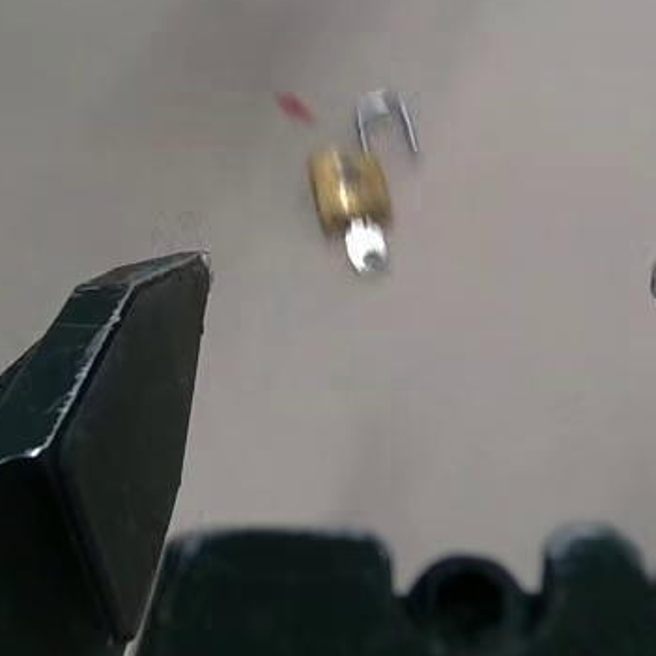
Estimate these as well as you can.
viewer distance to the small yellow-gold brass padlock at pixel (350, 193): 24 cm.
